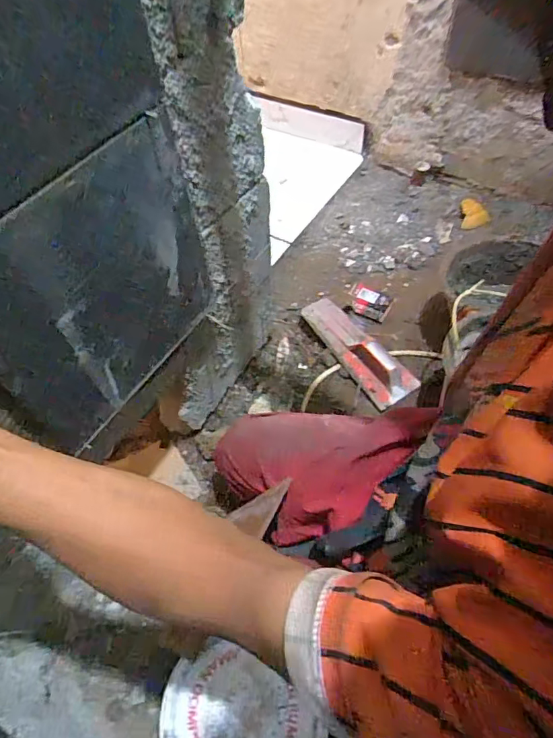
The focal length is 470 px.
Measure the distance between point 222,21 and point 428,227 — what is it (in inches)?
35.04

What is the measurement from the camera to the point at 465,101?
1.182 meters

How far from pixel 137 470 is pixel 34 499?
573 mm

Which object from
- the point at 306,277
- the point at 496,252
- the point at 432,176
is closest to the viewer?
the point at 496,252

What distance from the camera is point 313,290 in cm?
114.3

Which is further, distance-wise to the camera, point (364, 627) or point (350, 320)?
point (350, 320)

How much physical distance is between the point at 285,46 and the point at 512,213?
0.774 meters

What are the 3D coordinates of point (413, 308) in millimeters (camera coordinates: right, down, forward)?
(318, -142, 1091)

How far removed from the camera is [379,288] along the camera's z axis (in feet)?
3.740

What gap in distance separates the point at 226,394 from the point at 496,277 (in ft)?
2.015

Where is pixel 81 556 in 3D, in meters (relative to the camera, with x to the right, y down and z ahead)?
(-0.125, 0.120, 0.300)

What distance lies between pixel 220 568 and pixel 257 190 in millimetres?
565

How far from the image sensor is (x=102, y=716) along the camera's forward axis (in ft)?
2.132

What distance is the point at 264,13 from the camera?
1.253m

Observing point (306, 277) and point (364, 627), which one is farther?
point (306, 277)

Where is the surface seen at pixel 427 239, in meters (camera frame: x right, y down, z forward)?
(0.399, -0.342, 1.240)

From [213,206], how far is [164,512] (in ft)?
1.455

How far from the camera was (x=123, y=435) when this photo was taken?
0.863 meters

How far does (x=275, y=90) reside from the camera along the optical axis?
1.391 metres

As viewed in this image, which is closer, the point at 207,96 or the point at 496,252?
the point at 207,96

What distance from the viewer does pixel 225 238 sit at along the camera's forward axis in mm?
693

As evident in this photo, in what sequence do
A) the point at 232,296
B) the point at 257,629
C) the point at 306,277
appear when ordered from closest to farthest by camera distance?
the point at 257,629 < the point at 232,296 < the point at 306,277

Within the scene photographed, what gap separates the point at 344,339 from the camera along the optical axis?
102.6 centimetres
